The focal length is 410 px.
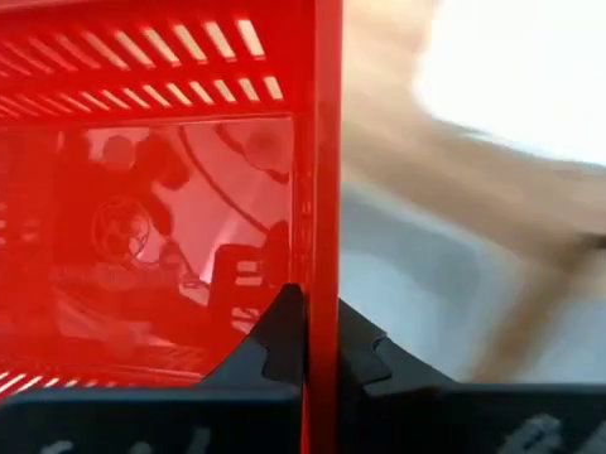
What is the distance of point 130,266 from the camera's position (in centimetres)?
19.2

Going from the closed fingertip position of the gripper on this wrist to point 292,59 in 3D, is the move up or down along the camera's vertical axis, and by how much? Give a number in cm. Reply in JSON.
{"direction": "up", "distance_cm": 7.5}

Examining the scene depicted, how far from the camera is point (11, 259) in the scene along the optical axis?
7.94 inches

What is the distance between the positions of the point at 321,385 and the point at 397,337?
0.275 m

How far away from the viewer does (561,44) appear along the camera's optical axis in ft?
1.009

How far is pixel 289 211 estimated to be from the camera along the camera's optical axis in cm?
18.1

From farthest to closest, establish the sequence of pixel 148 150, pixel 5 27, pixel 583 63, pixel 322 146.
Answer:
pixel 583 63 → pixel 148 150 → pixel 5 27 → pixel 322 146

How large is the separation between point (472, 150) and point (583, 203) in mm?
84

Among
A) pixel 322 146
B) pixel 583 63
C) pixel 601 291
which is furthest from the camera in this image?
pixel 583 63

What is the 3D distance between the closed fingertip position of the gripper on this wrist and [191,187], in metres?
0.101

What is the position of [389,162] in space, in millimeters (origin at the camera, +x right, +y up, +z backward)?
(69, 53, -338)

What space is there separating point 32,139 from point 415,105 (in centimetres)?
27.1

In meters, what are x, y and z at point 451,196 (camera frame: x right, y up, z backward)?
(0.114, 0.024, -0.328)

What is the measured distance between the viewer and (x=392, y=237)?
0.336 m

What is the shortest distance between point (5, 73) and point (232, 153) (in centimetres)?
9.3

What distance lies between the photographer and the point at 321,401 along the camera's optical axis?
2.98 inches

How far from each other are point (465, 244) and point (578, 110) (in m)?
0.121

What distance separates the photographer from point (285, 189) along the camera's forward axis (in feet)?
0.593

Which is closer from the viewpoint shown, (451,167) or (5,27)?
(5,27)

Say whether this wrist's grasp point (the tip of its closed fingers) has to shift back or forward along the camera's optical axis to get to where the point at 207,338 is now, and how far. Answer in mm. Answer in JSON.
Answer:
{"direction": "forward", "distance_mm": 78}

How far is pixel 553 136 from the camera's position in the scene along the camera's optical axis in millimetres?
310

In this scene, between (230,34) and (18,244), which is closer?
(230,34)

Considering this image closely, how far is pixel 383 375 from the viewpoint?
0.203 feet

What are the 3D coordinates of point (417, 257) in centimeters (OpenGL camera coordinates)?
(9.0, -2.5, -33.2)

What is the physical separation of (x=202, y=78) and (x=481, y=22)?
0.262 metres

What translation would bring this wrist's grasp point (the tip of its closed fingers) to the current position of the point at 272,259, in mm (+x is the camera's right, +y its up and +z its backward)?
(-15, 5, -73)

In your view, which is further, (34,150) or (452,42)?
(452,42)
